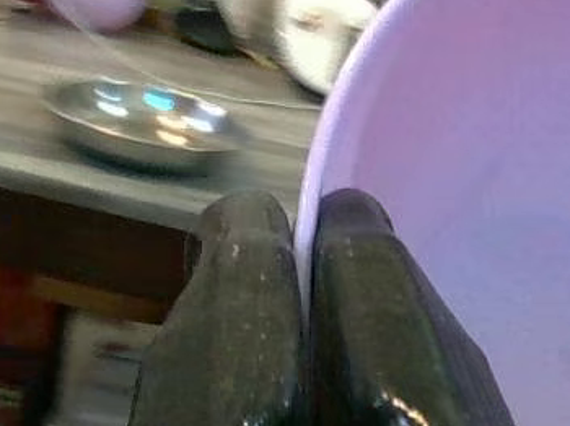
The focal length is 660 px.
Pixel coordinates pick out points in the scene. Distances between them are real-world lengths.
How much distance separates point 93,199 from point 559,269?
345 millimetres

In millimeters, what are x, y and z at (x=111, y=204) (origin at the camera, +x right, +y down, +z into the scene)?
(-114, -6, 427)

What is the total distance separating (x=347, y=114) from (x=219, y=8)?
0.968 meters

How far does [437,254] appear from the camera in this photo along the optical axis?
123 mm

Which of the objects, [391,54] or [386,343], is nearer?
[386,343]

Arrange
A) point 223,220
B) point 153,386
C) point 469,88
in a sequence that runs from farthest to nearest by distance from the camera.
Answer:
point 469,88, point 223,220, point 153,386

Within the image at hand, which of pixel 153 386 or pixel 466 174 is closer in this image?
pixel 153 386

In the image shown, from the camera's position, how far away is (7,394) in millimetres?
1059

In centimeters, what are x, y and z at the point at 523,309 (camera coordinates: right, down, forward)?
(4.6, 1.9, 13.0)

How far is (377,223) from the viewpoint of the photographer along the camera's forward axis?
82mm

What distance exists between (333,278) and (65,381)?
89.6 cm

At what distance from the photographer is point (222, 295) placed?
0.067 meters

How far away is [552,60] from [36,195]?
374mm

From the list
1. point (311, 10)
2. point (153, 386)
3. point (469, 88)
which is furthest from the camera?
point (311, 10)

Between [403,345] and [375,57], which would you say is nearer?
[403,345]

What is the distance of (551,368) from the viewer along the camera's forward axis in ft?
0.430

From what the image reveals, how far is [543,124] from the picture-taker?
0.126 meters

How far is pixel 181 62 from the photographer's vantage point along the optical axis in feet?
2.944

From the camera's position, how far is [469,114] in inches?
4.67

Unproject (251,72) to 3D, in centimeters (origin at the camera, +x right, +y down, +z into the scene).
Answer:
(-4.9, -20.1, 94.0)

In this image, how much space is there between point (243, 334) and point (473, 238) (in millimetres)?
76

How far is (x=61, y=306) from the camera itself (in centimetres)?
101.0

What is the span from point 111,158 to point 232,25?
23.33 inches
